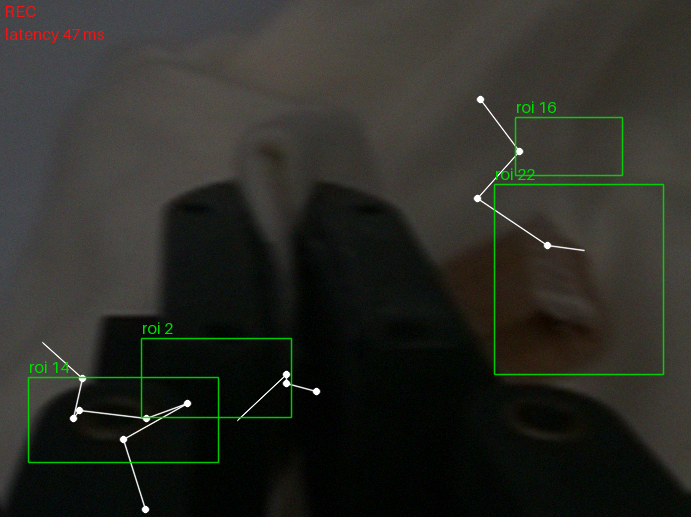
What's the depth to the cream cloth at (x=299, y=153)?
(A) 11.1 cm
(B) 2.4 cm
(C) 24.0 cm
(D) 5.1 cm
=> (A)
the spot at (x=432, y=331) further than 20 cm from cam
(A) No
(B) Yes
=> (A)
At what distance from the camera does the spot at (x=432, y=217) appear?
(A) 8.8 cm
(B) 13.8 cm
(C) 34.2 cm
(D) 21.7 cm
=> (B)
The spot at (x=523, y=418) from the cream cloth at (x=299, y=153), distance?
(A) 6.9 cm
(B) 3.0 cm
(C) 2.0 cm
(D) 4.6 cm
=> (D)
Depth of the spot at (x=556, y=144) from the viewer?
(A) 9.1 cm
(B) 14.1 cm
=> (B)
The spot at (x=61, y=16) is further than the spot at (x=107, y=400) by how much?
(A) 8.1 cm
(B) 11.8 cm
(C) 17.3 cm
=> (B)
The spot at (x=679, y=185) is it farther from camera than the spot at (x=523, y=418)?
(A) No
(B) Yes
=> (B)
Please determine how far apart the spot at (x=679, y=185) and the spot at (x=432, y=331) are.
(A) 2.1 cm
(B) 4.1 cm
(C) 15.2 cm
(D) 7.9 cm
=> (D)
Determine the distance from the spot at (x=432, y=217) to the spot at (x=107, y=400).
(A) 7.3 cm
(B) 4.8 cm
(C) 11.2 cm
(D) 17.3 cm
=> (A)
